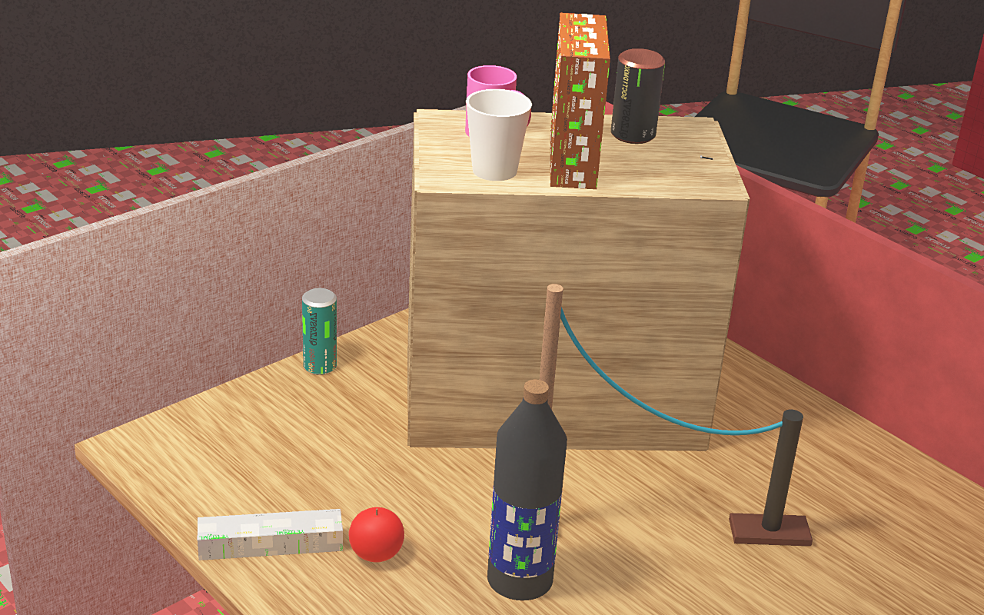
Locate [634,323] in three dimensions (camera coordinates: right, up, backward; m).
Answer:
(0.202, -0.022, -2.090)

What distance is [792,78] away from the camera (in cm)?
508.0

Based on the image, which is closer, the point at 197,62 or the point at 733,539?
the point at 733,539

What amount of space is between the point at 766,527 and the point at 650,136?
1.889ft

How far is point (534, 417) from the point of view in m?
1.80

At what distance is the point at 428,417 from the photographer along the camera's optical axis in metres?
2.16

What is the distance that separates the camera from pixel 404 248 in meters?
2.87

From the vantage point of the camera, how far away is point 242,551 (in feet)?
6.44

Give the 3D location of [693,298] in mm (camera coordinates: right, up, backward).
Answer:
(282, 12, -2073)

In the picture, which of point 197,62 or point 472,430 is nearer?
point 472,430

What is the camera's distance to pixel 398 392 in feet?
7.56

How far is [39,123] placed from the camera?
4396 mm

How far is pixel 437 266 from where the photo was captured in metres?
2.02

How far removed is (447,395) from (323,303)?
0.26 metres

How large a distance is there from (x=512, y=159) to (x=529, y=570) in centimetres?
54.5

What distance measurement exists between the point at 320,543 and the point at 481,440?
0.33m

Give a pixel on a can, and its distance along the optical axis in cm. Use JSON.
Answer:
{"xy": [637, 95], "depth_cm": 207.8}

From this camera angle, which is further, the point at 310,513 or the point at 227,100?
the point at 227,100

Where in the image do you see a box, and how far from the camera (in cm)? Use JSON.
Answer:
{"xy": [579, 101], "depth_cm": 192.7}
